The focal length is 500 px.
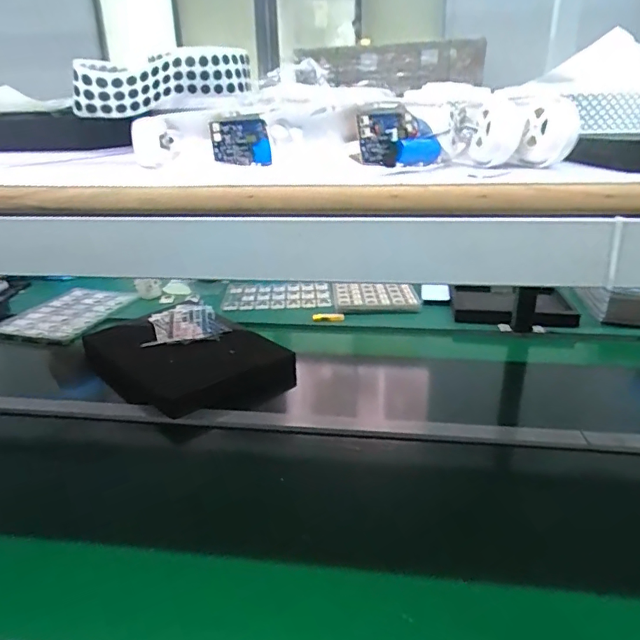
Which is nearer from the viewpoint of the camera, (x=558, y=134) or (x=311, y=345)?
(x=558, y=134)

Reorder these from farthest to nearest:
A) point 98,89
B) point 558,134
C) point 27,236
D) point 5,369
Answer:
1. point 5,369
2. point 98,89
3. point 558,134
4. point 27,236

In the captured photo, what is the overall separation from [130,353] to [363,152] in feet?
2.941

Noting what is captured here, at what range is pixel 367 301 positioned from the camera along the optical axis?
1.420m

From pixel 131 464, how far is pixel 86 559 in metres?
0.497

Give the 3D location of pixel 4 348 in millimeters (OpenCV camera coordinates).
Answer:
(-811, 73, 1277)

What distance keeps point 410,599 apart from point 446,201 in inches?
18.18

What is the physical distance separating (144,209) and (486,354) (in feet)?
3.717

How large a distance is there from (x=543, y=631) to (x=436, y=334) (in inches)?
34.11

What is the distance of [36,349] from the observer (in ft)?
4.188

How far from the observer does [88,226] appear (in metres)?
0.325

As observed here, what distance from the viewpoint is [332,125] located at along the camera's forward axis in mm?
353

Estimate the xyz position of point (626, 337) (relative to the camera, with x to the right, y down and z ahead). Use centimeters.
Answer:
(78.1, 4.4, 126.1)

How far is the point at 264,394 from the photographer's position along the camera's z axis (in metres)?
1.021

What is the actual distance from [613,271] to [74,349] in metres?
1.272

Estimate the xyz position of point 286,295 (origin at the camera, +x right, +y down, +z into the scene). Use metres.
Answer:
(-0.103, -0.075, 1.523)

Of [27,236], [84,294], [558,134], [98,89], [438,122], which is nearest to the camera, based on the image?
[27,236]

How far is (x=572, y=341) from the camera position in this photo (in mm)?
1277

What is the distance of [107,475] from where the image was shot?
1.102 meters

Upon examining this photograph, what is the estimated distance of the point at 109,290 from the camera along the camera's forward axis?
1.500 metres

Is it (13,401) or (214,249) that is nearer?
(214,249)

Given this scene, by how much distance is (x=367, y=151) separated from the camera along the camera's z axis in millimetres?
355

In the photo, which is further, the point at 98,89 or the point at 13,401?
the point at 13,401
